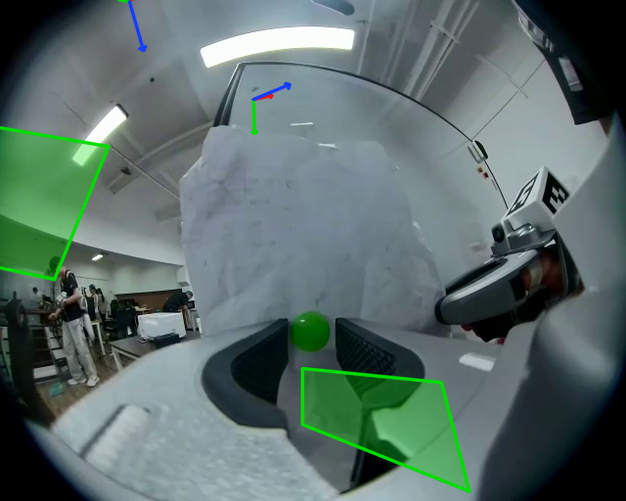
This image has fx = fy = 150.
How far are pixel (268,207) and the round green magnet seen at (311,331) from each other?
0.102 meters.

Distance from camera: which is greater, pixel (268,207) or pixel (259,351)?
Pixel (268,207).

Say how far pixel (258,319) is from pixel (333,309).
0.060 meters.

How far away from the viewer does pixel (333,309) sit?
0.116 meters.

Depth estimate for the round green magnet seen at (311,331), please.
0.103 meters.

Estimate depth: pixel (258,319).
0.101 meters.

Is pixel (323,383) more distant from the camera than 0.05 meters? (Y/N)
Y.

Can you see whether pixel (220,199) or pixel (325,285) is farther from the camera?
Pixel (325,285).

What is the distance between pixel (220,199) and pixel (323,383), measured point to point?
0.172 meters.

